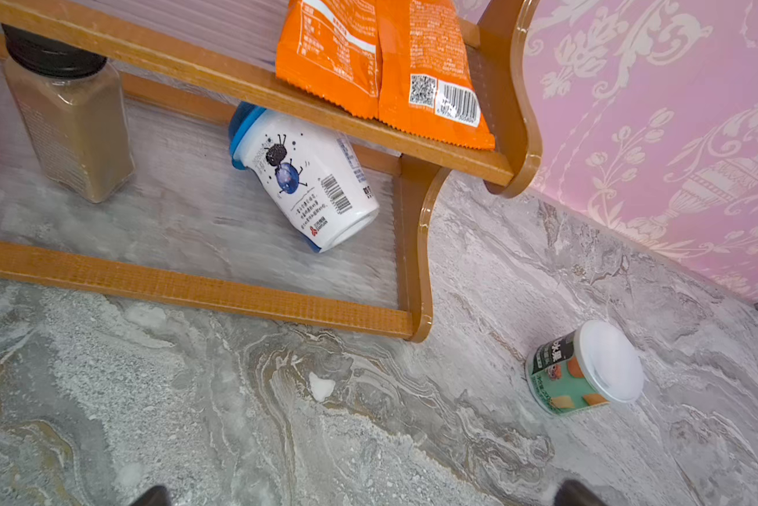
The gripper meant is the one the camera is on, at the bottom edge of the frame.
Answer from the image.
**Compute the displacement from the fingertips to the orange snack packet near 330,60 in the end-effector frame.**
1.7 cm to the left / 9.1 cm up / 14.6 cm forward.

